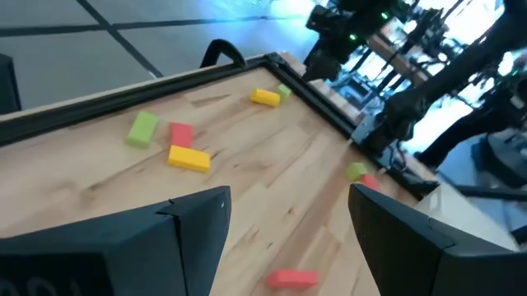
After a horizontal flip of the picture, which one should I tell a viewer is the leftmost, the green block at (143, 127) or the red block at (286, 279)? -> the red block
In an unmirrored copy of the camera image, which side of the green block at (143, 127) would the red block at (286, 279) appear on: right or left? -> right
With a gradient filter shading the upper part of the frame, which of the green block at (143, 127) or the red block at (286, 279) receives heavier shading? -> the green block
